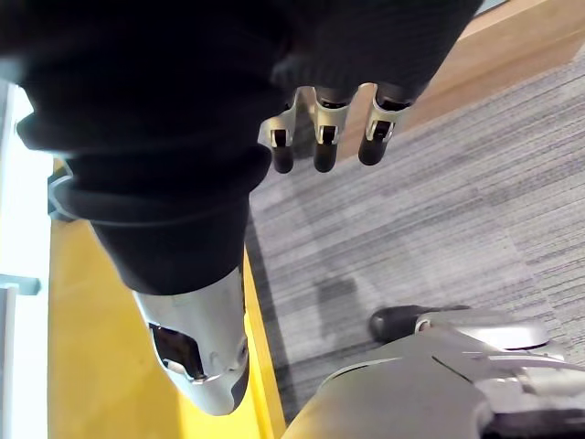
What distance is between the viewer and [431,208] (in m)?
0.571

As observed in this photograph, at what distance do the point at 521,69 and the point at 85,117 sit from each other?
764 mm

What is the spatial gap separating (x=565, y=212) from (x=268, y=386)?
1.949 feet

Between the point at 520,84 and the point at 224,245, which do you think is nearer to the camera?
the point at 224,245

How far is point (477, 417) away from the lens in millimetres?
105

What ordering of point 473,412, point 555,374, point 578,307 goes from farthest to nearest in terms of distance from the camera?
point 578,307 → point 555,374 → point 473,412

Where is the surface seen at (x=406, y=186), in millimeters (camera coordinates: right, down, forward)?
(265, -92, 601)

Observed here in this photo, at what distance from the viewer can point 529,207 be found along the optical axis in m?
0.508

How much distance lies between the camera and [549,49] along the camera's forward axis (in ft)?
1.661

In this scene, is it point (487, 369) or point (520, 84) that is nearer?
point (487, 369)

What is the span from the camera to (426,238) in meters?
0.560

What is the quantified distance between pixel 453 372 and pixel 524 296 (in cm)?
47.9

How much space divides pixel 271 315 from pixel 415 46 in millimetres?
628

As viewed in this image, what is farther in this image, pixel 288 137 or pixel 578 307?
pixel 578 307

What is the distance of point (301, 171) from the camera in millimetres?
707

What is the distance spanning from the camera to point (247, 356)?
0.081m

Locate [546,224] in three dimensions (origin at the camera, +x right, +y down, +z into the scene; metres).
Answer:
(0.471, -0.006, 0.492)

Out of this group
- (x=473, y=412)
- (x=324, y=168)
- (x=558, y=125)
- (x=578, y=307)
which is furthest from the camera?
(x=558, y=125)

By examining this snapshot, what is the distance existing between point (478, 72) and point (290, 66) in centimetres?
64.9

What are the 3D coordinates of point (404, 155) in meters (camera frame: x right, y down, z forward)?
(0.269, -0.164, 0.620)

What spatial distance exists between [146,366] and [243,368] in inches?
19.20

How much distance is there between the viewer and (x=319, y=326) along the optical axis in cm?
59.4

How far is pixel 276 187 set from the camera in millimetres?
722
